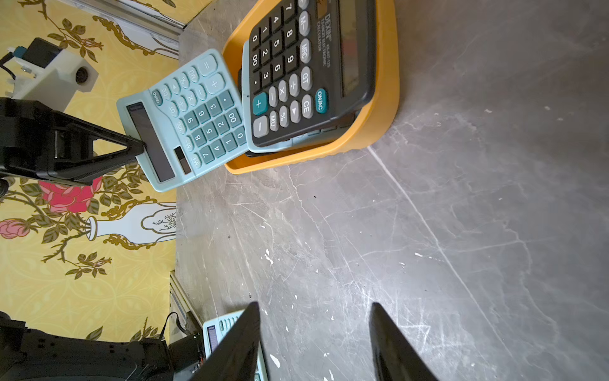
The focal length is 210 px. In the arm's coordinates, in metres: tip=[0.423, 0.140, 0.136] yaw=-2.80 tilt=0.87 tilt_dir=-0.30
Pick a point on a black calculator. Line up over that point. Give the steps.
Black calculator: at (297, 66)
Spot straight below the gripper: (415, 254)
Gap right in the image ≈ -0.070 m
Gap up in the image ≈ 0.153 m
Image right, in the arm's axes = (cos(yaw), sin(yaw)) = (cos(-2.80), sin(-2.80)) = (-0.942, -0.335)
Image up, in the arm's axes = (-sin(yaw), cos(yaw)) = (0.335, -0.942)
Move = gap right × image right + gap up × image up = -0.070 × (-0.942, -0.335) + 0.153 × (0.335, -0.942) = (0.117, -0.121) m
Target = tip + move = (0.423, 0.140) + (0.117, -0.121) = (0.540, 0.019) m
Length of the move = √(0.117² + (-0.121)²) = 0.168 m
Lined up before the move (within 0.02 m)? 0.168 ≥ 0.02, so no
